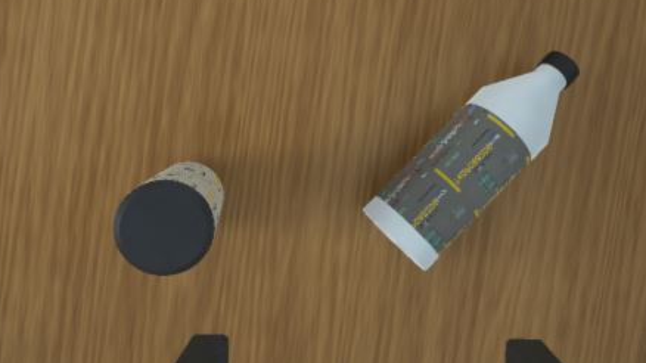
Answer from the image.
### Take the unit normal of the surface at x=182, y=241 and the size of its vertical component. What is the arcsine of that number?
About 90 degrees.

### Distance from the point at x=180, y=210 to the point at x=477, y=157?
About 8.4 inches.

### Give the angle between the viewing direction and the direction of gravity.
About 11 degrees.

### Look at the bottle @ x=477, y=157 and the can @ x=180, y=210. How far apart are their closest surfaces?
About 4.3 inches.

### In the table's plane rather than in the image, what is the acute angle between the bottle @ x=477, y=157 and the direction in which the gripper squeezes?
About 45 degrees.

